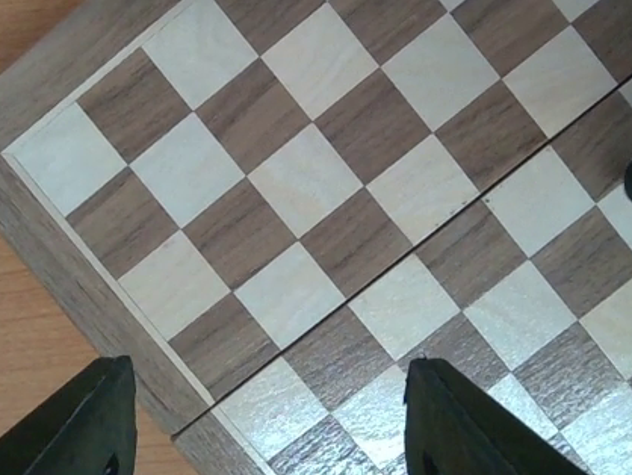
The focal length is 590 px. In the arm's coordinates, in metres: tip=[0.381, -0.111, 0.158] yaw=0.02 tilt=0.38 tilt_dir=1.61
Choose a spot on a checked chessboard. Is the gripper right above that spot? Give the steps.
Checked chessboard: at (345, 167)
Where the gripper would land: (275, 260)
Error right in the picture ≈ 0.026 m
Error up in the picture ≈ 0.033 m
Picture right, in the arm's axes = (cos(yaw), sin(yaw)) = (cos(0.02), sin(0.02)) = (1.000, 0.020)
Picture up, in the arm's axes = (-sin(yaw), cos(yaw)) = (-0.020, 1.000)
Move = error right × picture right + error up × picture up = 0.026 × (1.000, 0.020) + 0.033 × (-0.020, 1.000) = (0.025, 0.034) m
New position = tip + move = (0.381, -0.111) + (0.025, 0.034) = (0.406, -0.077) m
Length of the move = √(0.025² + 0.034²) = 0.042 m
Lined up (within 0.02 m)? 0.042 ≥ 0.02, so no
